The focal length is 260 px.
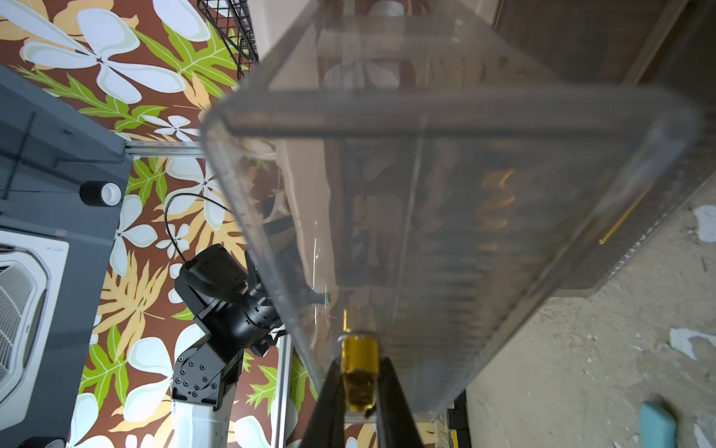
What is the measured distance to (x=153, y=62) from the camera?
1.694ft

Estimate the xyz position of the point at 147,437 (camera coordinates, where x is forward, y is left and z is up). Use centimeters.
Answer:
(65.8, 53.1, -50.1)

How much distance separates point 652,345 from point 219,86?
2.462 ft

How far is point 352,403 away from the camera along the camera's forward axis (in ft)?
0.295

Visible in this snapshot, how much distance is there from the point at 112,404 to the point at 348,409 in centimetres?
93.4

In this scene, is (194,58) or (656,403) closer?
(656,403)

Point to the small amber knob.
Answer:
(357, 347)

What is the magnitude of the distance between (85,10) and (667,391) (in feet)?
2.664

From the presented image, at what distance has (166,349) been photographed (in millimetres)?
707

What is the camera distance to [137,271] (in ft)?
2.482

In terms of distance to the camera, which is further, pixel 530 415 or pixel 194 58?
pixel 194 58

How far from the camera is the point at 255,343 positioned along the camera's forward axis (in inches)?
13.05

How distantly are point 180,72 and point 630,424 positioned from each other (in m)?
0.803

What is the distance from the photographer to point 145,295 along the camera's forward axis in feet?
2.428

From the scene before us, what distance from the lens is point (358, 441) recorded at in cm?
66.0

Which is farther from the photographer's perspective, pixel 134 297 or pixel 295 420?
pixel 134 297

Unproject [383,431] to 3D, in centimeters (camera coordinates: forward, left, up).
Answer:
(6.7, -0.6, -4.9)

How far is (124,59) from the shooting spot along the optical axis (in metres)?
0.509
